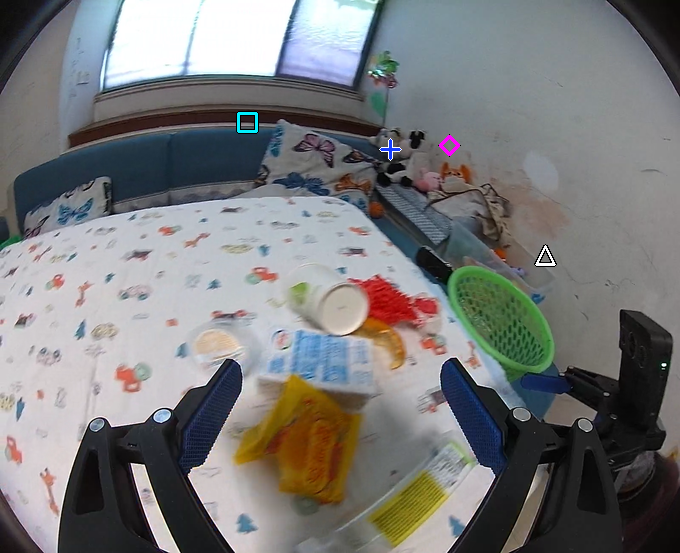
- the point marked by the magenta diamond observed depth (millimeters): 1161
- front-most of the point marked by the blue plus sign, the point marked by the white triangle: point marked by the white triangle
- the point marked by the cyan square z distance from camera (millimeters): 1194
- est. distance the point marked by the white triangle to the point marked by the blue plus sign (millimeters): 991
